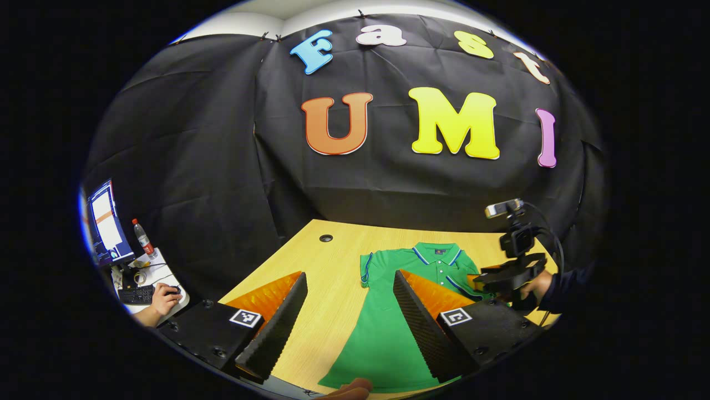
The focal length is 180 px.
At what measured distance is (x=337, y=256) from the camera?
55.0cm

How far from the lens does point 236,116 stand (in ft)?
1.716

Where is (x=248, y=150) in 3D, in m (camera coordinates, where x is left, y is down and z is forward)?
(0.450, -0.257, 0.627)

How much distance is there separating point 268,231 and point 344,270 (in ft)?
1.694

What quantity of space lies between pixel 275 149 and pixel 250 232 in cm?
44.6

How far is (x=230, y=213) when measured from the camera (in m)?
0.628

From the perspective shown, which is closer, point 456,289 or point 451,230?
point 456,289

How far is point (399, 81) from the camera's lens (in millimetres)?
496

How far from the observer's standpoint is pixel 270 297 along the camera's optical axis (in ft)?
0.312

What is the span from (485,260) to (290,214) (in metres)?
0.851

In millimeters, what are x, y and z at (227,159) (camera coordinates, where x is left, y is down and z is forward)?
(509, -202, 559)

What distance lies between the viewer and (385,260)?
52.1 centimetres

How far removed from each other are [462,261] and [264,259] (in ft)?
2.939

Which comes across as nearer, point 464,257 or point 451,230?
point 464,257

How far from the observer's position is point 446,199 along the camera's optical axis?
1.936 feet

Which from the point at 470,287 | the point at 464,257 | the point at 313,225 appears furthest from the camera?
the point at 313,225

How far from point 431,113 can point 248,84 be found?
2.510ft

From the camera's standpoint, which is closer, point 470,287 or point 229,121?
point 470,287

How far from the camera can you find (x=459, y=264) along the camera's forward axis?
44.1 centimetres

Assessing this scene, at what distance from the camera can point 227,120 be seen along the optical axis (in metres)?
0.497

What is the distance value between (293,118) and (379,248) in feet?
2.223

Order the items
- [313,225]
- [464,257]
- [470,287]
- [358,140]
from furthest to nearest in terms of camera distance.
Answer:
1. [313,225]
2. [358,140]
3. [464,257]
4. [470,287]

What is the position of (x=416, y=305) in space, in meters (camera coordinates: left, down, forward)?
(-0.039, 0.071, 0.088)
